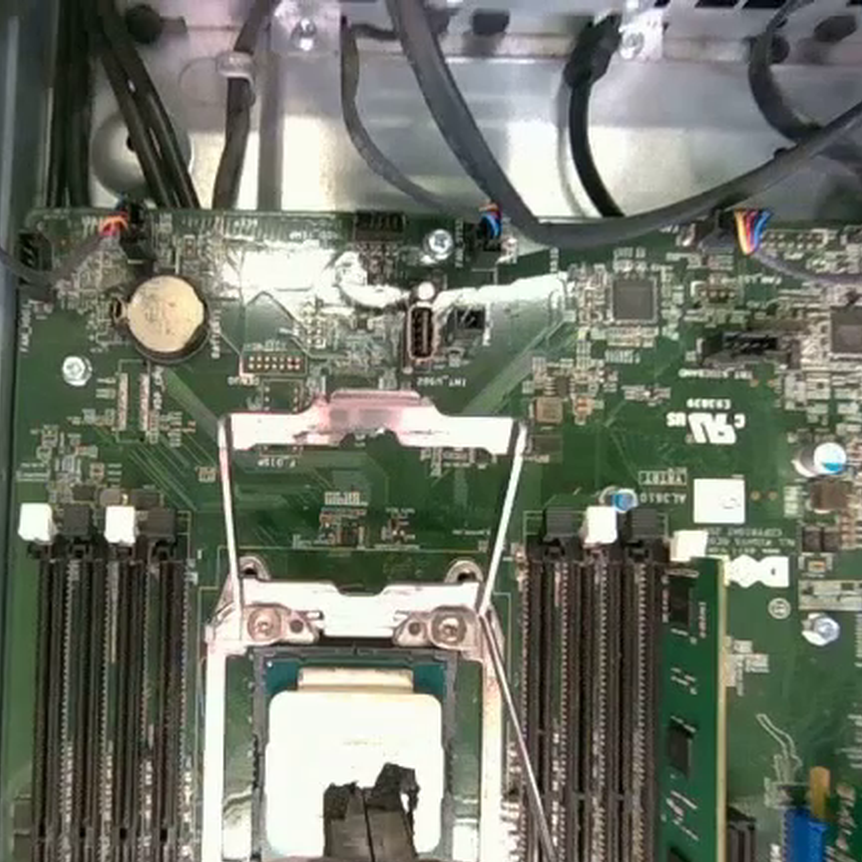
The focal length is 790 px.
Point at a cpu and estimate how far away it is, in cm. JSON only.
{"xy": [356, 743], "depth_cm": 19.5}
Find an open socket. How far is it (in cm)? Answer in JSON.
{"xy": [256, 767], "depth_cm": 19.9}
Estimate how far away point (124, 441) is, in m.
0.208
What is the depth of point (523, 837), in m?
0.201
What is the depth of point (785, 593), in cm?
20.6
